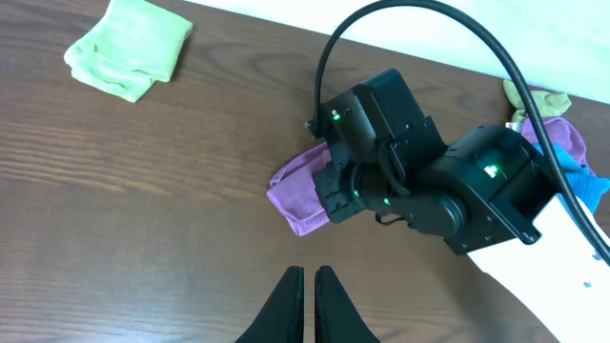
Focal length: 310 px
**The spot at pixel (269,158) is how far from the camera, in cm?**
50.6

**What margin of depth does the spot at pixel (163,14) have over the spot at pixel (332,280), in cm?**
40.6

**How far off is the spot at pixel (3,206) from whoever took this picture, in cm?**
38.4

